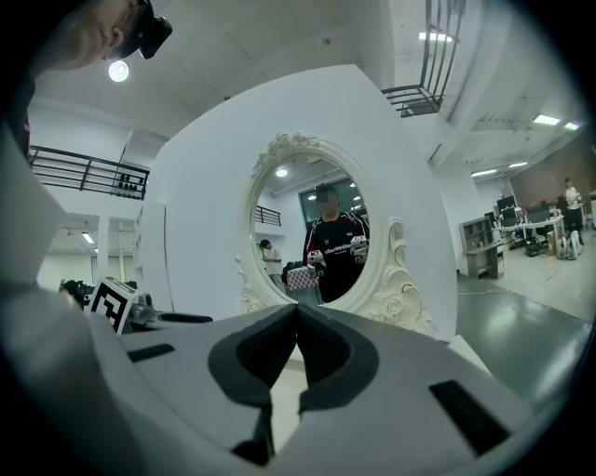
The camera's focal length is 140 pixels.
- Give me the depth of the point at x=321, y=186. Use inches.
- 18.8 inches
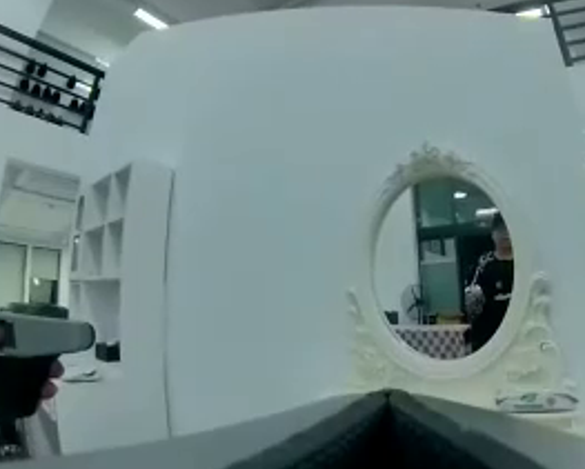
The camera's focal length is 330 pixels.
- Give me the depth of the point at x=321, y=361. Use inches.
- 45.6 inches
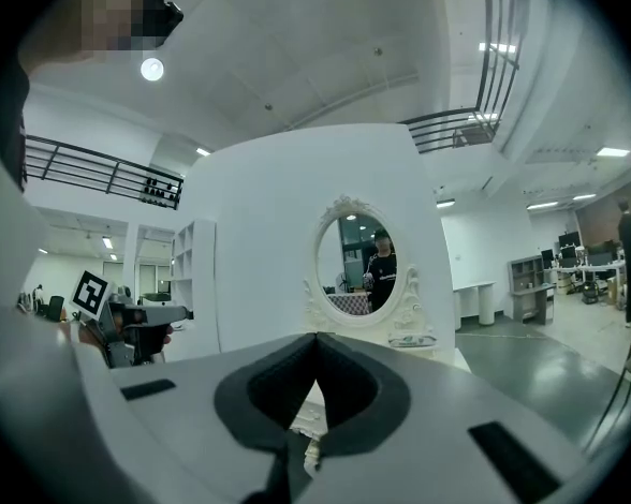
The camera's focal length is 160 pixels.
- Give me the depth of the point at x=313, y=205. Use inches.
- 40.2 inches
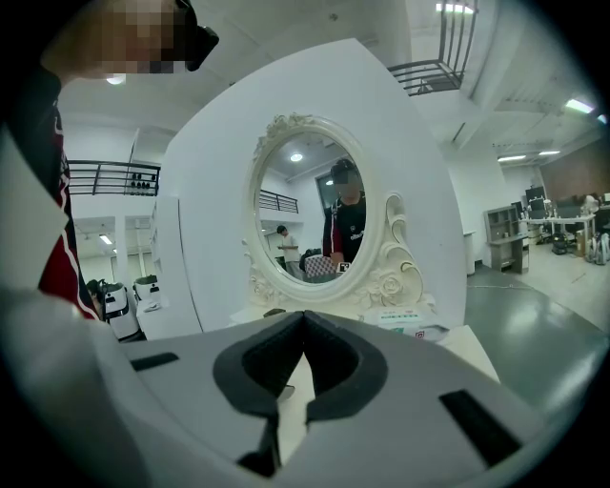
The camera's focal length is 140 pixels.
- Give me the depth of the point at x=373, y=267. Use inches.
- 14.3 inches
